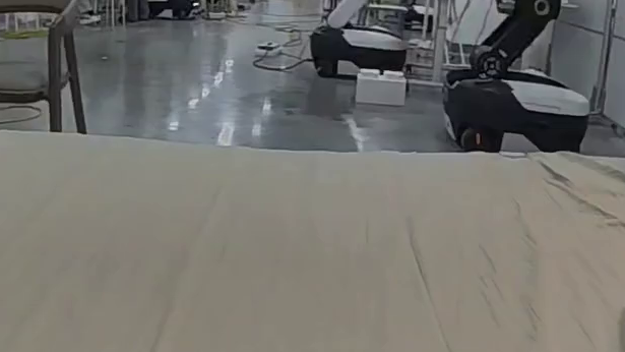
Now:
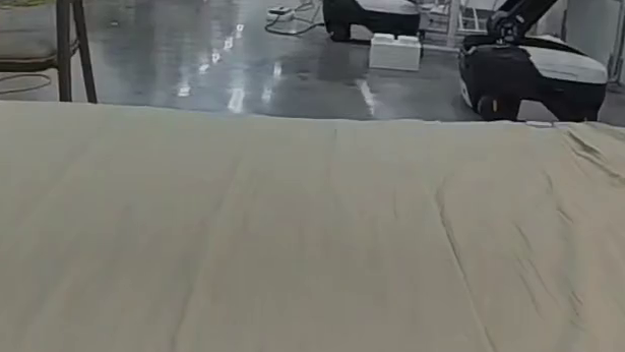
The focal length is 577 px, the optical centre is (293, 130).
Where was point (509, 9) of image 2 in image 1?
[492, 44]
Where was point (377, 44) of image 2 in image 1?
[363, 79]
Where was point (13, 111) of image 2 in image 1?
[6, 139]
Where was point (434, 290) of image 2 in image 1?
[399, 307]
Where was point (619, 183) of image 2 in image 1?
[586, 209]
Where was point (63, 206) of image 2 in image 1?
[53, 228]
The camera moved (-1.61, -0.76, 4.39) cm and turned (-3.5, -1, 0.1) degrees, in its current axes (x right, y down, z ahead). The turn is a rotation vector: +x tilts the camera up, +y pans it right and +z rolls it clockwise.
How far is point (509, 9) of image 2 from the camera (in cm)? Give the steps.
Same point in image 1: (492, 44)
Lens distortion: too large to triangulate
Depth ≈ 259.4 cm
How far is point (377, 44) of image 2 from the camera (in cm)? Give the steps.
Same point in image 1: (363, 79)
Lens distortion: small
Without the rotation = (363, 79) rotated by (3.5, 1, -0.1) degrees = (374, 43)
Shift in x = 374 - 377 = -3 px, too small to triangulate
Depth ≈ 348.9 cm
